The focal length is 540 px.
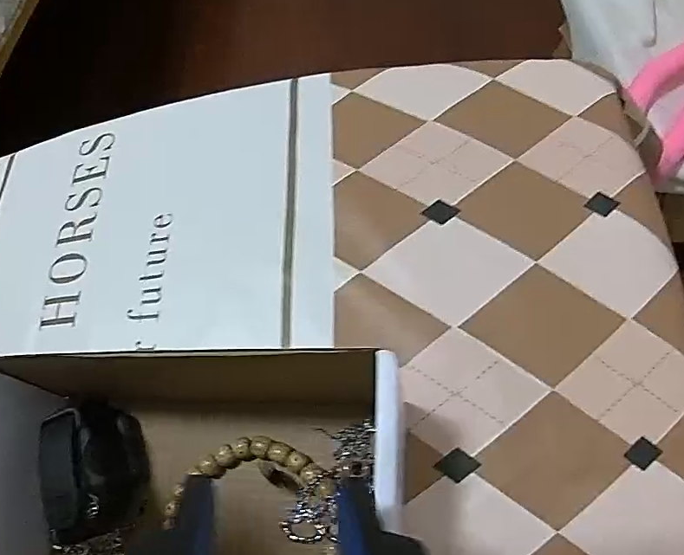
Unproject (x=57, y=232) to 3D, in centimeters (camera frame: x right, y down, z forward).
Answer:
(-17.6, -3.3, 30.2)

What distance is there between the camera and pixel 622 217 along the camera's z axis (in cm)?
23.9

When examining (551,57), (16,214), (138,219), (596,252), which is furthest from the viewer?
(551,57)

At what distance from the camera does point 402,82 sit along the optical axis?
300mm

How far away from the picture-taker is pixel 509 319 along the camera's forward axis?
0.229 meters

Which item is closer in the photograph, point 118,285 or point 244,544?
point 244,544

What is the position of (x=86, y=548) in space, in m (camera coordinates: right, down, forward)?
(-0.120, 0.127, 0.209)

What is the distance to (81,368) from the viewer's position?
194 millimetres

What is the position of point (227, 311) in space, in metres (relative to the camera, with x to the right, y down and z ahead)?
(-0.055, 0.016, 0.255)

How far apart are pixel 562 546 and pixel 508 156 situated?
7.37 inches

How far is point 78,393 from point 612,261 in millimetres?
262

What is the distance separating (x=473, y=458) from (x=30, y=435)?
202 millimetres

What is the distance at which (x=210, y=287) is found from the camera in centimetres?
26.2

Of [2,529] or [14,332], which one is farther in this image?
[14,332]

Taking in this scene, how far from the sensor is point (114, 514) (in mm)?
189

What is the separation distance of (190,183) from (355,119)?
0.328ft

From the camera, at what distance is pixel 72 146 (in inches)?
13.17

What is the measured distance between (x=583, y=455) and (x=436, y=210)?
132 millimetres

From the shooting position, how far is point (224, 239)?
0.897 feet

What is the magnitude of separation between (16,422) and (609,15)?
0.820m

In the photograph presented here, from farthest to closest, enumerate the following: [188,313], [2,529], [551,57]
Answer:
1. [551,57]
2. [188,313]
3. [2,529]

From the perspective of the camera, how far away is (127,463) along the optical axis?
0.208 m

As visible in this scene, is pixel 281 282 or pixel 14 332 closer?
pixel 281 282
